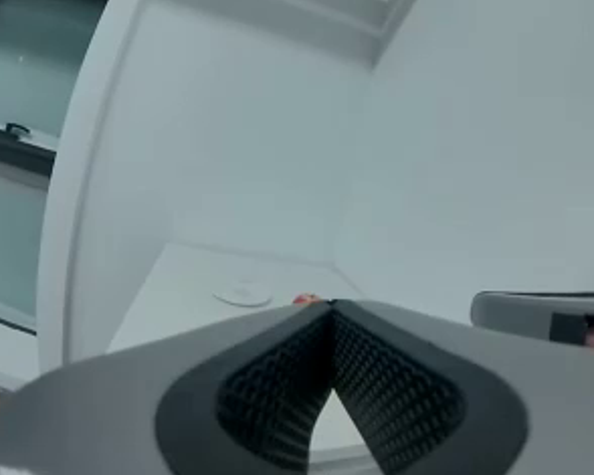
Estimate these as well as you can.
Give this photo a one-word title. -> Gripper
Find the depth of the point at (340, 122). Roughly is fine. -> 111 cm
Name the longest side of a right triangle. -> The hypotenuse
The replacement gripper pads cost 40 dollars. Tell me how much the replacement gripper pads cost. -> The replacement gripper pads cost 40 dollars.
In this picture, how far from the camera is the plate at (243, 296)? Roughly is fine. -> 76 cm
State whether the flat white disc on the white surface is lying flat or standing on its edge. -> Lying flat
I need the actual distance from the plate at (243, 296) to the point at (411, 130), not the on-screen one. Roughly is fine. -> 65 cm
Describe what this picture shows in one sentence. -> A gripper with dark textured pads reaches toward a white surface holding a flat white disc and a small reddish object, with pale walls behind.
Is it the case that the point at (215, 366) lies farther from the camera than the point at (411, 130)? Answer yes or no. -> no
